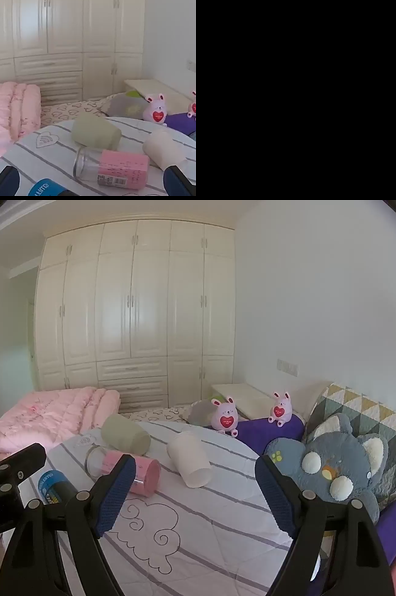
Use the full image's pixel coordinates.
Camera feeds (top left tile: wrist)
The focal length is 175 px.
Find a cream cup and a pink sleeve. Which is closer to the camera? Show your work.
Cream cup: pixel (163, 151), depth ≈ 33.5 cm
Pink sleeve: pixel (112, 168), depth ≈ 28.9 cm
Comparison: 28.9 < 33.5
Closer: pink sleeve
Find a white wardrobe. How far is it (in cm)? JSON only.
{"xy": [49, 16], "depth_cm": 166.5}
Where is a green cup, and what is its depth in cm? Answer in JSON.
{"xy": [96, 133], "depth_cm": 39.1}
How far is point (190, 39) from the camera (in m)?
1.262
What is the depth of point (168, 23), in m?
1.482
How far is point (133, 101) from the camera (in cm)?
137.5
